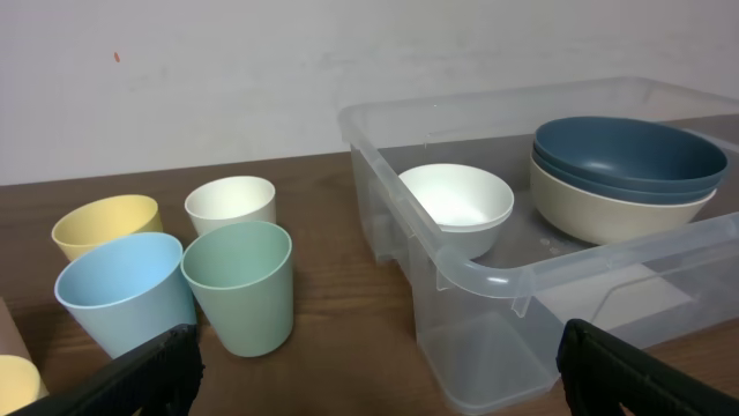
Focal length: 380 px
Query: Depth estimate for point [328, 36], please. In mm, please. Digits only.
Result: 524
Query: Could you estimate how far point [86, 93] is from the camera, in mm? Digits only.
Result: 513
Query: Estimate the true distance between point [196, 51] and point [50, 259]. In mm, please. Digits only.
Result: 310
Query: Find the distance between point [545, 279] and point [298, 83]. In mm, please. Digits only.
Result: 479
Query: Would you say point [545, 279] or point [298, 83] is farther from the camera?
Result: point [298, 83]
